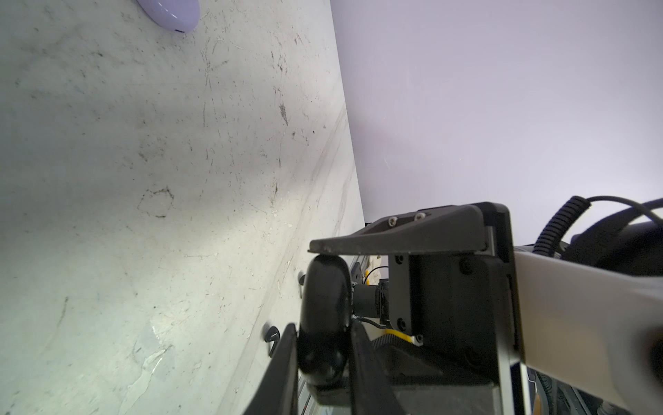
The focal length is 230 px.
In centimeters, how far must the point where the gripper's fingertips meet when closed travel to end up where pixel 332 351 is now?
1.2

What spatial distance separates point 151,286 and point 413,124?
66.6 cm

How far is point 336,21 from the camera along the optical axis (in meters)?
0.65

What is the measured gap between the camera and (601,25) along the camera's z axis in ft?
1.56

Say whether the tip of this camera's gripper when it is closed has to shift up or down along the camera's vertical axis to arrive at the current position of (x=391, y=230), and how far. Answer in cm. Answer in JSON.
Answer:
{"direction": "up", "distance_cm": 3.9}

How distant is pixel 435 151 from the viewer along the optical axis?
65.1cm

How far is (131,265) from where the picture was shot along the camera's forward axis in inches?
5.88

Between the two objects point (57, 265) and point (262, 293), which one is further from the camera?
point (262, 293)

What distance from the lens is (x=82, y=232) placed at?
0.13 meters

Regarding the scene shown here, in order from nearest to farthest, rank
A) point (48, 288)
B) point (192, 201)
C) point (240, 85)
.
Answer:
point (48, 288) → point (192, 201) → point (240, 85)

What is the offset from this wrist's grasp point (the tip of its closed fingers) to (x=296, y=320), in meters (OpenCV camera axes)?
(-0.038, 0.098, 0.227)

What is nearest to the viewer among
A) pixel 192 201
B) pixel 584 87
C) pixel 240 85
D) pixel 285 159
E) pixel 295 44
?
pixel 192 201

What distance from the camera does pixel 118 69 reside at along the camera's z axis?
0.15 metres

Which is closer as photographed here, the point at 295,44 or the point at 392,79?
the point at 295,44

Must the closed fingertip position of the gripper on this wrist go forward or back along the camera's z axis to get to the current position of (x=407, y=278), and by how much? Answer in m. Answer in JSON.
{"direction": "forward", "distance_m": 0.056}

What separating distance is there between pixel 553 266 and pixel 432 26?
0.66 meters

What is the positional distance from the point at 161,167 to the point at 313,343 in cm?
16.3

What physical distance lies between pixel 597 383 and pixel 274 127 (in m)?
0.32

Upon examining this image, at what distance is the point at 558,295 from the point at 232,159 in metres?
0.25

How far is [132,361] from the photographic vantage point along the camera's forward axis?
14.5cm

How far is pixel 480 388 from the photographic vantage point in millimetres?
101

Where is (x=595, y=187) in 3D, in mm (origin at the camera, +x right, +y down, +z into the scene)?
(640, -36, 551)

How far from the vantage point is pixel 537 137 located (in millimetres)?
564

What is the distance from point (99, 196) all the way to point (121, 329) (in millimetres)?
76

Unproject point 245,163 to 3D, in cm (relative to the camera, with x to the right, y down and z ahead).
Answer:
(-8.6, -4.1, 25.4)

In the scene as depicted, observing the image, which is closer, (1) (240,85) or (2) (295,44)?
(1) (240,85)

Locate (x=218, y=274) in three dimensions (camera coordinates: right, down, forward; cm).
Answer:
(-9.6, 5.8, 21.0)
